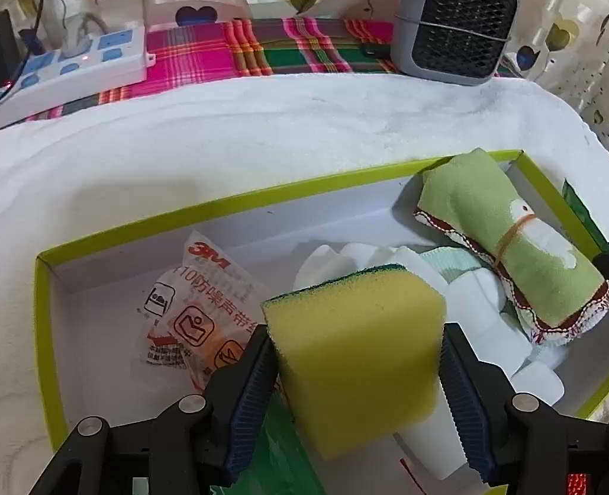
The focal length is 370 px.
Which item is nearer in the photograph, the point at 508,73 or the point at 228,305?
the point at 228,305

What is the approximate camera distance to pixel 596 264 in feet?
0.487

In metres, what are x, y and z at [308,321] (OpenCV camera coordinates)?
(0.001, 0.020, 0.100)

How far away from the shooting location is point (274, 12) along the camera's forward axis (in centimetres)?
35.3

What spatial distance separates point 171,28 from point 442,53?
28.4cm

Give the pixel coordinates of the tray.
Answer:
(43, 309)

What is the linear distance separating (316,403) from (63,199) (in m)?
0.181

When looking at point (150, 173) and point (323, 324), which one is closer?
point (323, 324)

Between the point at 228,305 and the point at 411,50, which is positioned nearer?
the point at 228,305

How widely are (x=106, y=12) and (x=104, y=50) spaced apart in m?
0.085

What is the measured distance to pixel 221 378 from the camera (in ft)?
0.288

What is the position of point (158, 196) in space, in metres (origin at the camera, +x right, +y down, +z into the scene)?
(-0.081, -0.027, 0.189)

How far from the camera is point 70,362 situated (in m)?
0.124

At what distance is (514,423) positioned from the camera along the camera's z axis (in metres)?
0.063

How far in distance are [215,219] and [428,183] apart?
0.103 m

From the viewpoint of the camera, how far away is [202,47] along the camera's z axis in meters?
0.310

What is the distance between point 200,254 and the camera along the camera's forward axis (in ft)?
0.452

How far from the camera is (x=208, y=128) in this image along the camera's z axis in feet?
0.742
